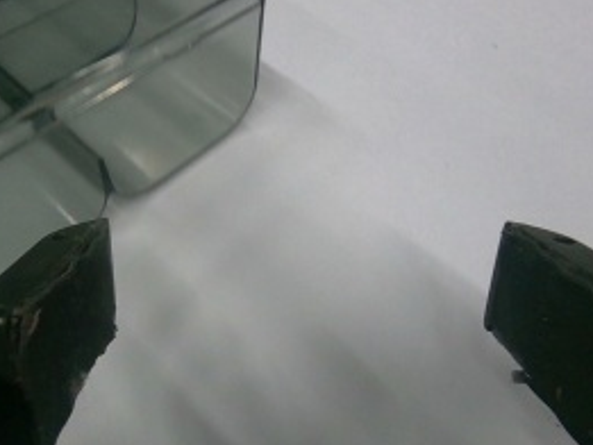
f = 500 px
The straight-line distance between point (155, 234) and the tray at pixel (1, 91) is 8 cm.
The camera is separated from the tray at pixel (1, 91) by 16 cm.
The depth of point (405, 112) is 18 cm.
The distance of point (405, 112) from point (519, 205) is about 5 cm.
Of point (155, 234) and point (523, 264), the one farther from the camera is point (155, 234).
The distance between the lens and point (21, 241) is 13 cm.
